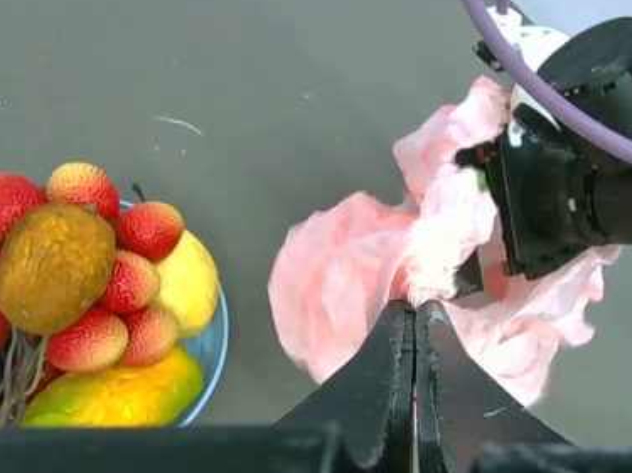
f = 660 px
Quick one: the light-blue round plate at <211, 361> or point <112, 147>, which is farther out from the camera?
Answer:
point <112, 147>
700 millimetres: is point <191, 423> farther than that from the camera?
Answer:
no
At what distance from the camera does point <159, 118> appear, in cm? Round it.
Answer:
57
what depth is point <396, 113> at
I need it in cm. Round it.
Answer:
64
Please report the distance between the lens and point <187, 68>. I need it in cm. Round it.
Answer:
61
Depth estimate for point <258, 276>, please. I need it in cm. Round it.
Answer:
53
